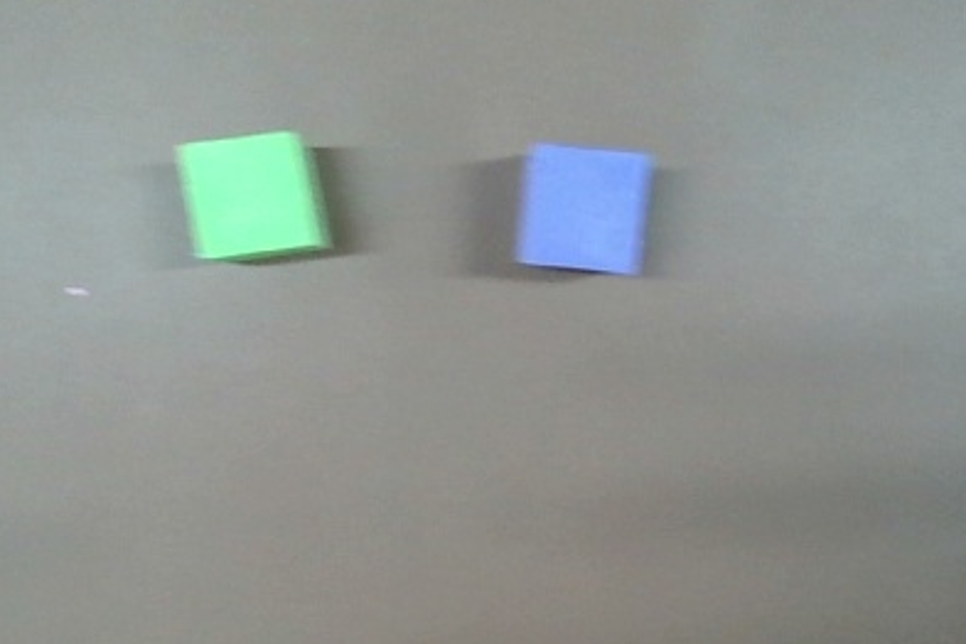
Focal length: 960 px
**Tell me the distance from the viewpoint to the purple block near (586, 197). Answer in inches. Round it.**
20 in.

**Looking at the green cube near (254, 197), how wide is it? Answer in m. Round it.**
0.07 m.

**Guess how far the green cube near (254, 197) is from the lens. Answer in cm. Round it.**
50 cm.

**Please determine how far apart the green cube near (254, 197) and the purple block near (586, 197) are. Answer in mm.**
174 mm.

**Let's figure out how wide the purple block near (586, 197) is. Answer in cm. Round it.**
6 cm.

